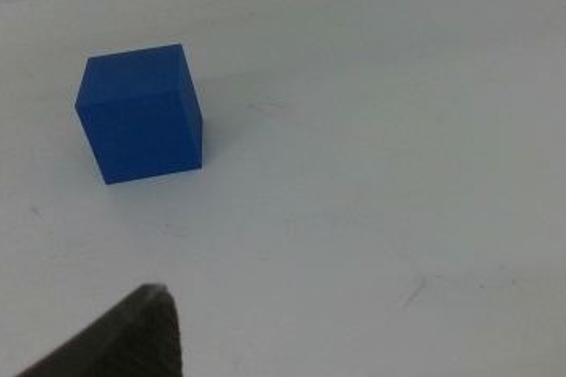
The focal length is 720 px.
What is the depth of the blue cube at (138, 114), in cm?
39.6
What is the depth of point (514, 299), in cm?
29.6
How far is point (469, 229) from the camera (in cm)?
33.3
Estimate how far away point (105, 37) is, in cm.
54.1
